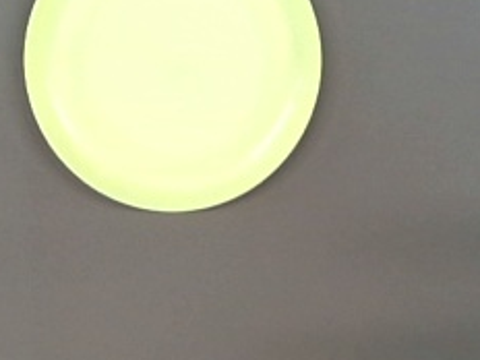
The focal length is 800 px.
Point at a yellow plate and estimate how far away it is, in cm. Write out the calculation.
Pixel: (174, 54)
Opposite edges: (25, 60), (319, 60)
Apparent span = 319 - 25 = 294 px
Actual span ≈ 18.5 cm
Distance from the camera = focal length · actual span / apparent span = 800 · 18.5 / 294 = 50.3 cm
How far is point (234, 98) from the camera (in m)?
0.52
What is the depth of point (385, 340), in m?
0.56
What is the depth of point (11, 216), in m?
0.54
